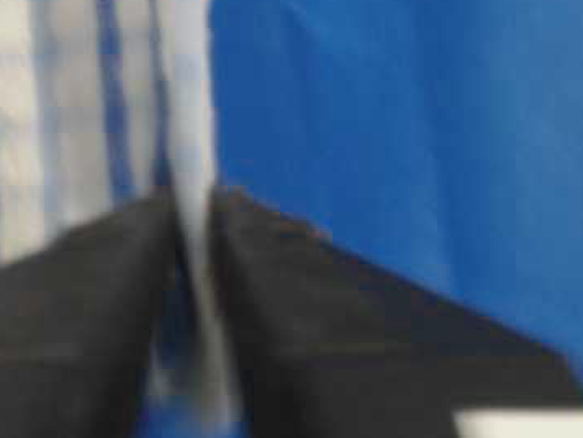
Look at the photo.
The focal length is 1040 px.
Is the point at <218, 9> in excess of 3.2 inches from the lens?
yes
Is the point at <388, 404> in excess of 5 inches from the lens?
no
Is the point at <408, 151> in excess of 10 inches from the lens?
no
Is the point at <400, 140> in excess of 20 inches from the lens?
no
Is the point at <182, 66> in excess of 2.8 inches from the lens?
yes
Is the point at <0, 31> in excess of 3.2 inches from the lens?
yes
